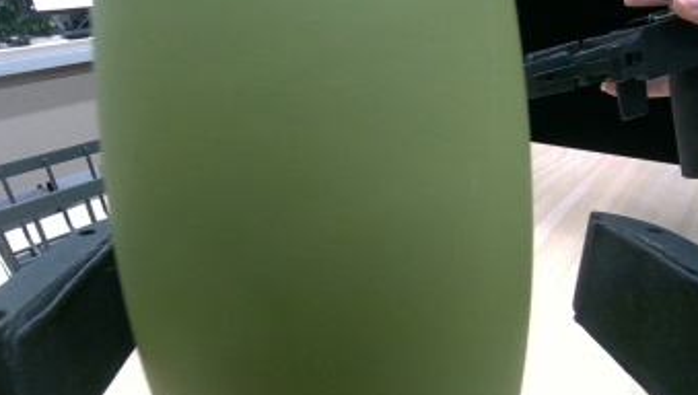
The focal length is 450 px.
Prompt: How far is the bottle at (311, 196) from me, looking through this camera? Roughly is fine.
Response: about 0.04 meters

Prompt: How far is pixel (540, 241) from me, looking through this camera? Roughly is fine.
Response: about 0.35 meters

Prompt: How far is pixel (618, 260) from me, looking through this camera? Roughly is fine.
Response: about 0.09 meters

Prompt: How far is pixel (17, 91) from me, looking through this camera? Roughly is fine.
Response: about 1.31 meters

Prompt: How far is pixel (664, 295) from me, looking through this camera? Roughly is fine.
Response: about 0.08 meters

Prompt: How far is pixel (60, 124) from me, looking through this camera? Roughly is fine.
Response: about 1.43 meters

